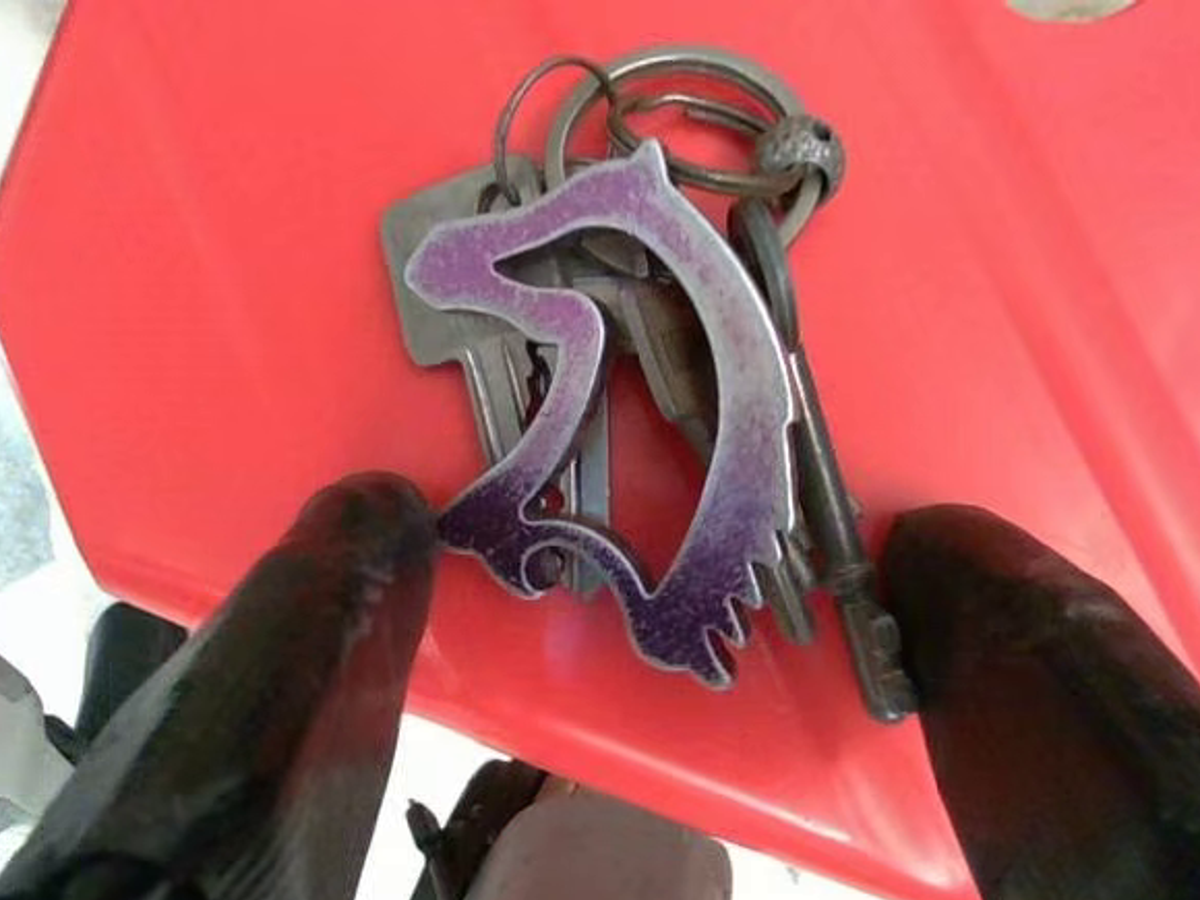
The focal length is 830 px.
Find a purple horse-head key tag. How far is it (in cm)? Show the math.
Location: (681, 615)
Edge pixels: (576, 174), (642, 653)
Size in the image = sqrt((642 - 576)^2 + (653 - 174)^2) = 484 px
Real size: about 5.4 cm
Distance = focal length * real size / size in the image = 830 * 5.4 / 484 = 9.3 cm
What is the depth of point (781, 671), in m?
0.10
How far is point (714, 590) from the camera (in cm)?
8.9
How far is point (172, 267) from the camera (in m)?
0.12
